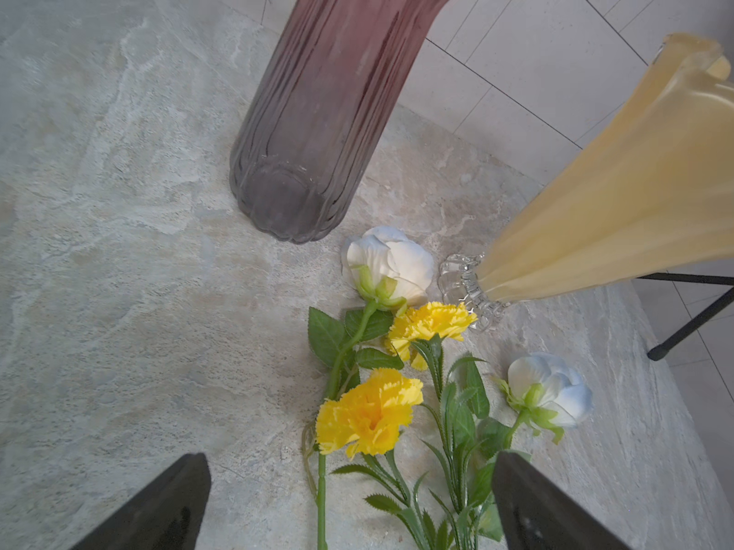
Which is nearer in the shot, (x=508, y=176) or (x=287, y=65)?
(x=287, y=65)

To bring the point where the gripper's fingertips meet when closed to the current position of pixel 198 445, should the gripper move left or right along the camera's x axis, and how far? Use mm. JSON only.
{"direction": "left", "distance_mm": 95}

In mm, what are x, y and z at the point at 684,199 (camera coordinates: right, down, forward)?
(182, -40, 189)

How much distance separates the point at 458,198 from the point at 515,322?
16.9 cm

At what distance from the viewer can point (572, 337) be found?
42.9 cm

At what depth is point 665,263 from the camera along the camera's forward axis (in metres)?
0.212

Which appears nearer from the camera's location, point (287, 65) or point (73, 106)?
point (287, 65)

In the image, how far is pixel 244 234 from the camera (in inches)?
9.65

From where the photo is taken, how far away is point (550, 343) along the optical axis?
0.396m

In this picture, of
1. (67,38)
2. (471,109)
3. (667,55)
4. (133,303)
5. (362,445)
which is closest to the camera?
(362,445)

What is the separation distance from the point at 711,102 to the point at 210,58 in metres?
0.383

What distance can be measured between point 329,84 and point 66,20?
249mm

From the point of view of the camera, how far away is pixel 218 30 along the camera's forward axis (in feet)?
1.086

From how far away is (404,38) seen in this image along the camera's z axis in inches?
6.49

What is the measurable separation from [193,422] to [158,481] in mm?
122

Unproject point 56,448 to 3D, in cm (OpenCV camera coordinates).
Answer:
(-15.6, 8.2, 14.3)

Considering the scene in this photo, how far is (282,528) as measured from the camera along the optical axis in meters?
0.177

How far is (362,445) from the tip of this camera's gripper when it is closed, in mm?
78

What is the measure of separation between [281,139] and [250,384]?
6.10 inches

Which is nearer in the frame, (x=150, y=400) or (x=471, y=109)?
(x=150, y=400)

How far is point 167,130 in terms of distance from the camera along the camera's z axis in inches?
9.85

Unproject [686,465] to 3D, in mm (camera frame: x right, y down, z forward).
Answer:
(444, 249, 442)

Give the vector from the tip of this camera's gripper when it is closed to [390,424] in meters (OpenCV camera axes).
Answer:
(0.017, 0.021, 0.070)

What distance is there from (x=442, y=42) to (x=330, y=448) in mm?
495

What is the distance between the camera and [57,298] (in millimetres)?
169

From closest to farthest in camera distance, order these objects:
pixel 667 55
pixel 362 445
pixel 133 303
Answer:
pixel 362 445
pixel 133 303
pixel 667 55

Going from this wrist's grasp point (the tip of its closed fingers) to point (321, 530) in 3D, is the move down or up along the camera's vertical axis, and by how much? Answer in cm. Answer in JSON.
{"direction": "down", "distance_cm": 9.3}
